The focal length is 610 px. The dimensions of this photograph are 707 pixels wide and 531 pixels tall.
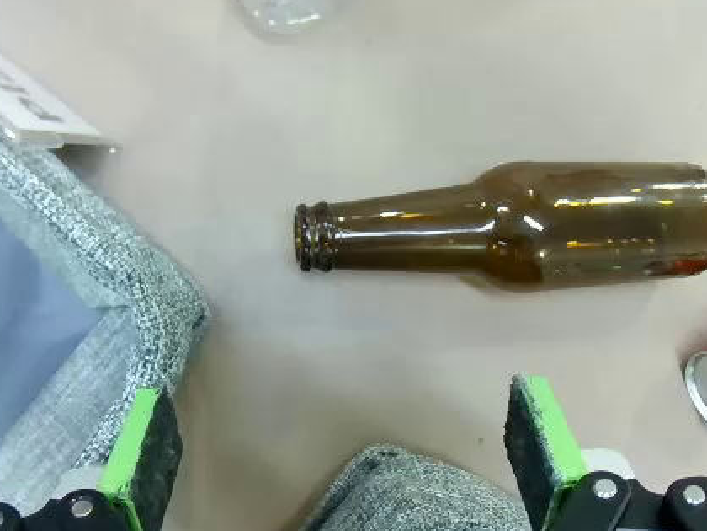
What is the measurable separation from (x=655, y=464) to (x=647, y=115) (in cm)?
18.7

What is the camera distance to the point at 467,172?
0.903ft

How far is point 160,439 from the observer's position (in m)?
0.12

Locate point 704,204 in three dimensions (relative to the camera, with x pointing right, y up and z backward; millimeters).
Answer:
(159, 25, -244)

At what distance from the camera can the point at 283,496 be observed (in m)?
0.25

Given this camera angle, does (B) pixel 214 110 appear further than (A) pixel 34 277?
Yes

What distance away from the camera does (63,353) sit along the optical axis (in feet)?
0.75

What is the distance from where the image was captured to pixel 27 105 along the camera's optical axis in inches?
7.86

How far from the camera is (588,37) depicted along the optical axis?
296 millimetres

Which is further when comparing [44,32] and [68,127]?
[44,32]

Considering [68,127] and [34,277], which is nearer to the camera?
[68,127]

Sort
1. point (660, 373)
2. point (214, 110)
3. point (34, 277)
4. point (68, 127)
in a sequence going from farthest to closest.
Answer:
point (660, 373)
point (214, 110)
point (34, 277)
point (68, 127)

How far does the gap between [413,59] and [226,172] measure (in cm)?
10.2

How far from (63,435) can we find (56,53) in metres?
0.17

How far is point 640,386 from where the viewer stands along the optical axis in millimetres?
287

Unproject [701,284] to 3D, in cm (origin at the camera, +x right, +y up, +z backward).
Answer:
(19.1, -1.2, -29.9)

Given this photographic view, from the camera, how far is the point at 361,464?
0.818 feet

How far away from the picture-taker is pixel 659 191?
0.24m

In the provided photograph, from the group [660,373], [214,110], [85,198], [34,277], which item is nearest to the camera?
[85,198]

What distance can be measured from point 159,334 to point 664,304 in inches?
10.11

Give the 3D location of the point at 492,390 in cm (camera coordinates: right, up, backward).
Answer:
(6.3, -5.7, -27.0)

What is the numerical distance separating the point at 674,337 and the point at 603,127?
0.384 ft
